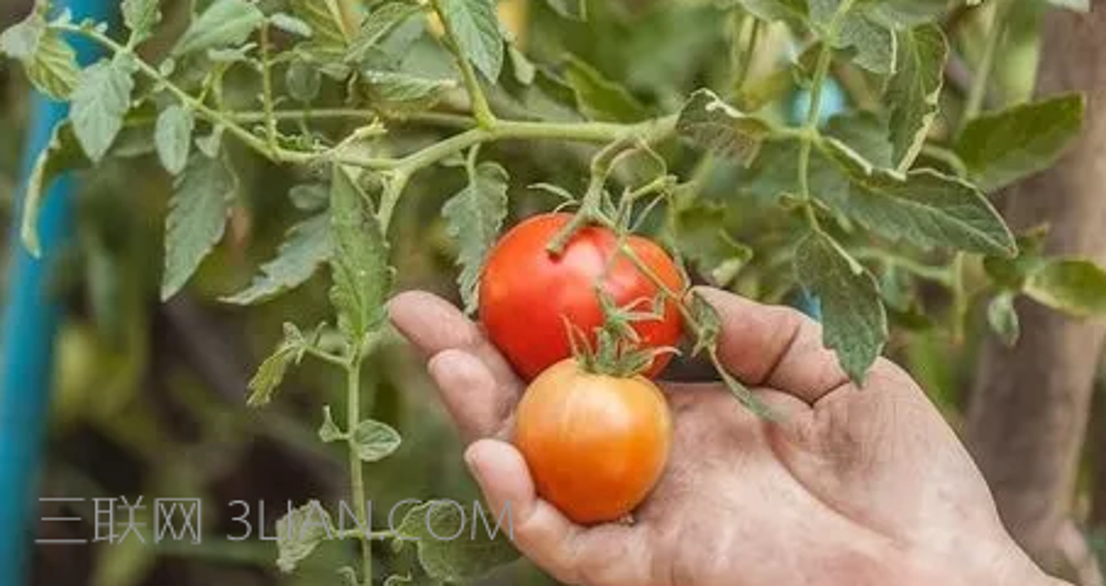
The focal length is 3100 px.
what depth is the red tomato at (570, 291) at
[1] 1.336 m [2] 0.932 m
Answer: 2
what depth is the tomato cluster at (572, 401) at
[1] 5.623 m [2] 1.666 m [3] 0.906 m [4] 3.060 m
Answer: 3
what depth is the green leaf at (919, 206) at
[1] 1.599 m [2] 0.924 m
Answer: 2
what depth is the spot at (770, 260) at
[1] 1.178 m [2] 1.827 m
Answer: 1
